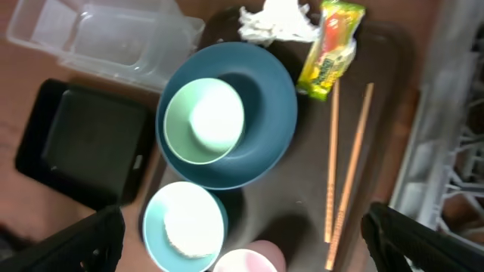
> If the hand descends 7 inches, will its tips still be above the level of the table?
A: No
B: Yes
B
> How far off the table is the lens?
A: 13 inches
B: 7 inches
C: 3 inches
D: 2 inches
A
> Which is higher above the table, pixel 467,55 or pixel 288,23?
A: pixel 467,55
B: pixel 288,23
A
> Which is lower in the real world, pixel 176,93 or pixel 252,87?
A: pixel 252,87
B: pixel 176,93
A
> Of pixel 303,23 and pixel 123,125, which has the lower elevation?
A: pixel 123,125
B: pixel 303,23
A
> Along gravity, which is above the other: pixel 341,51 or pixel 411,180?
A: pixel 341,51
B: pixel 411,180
B
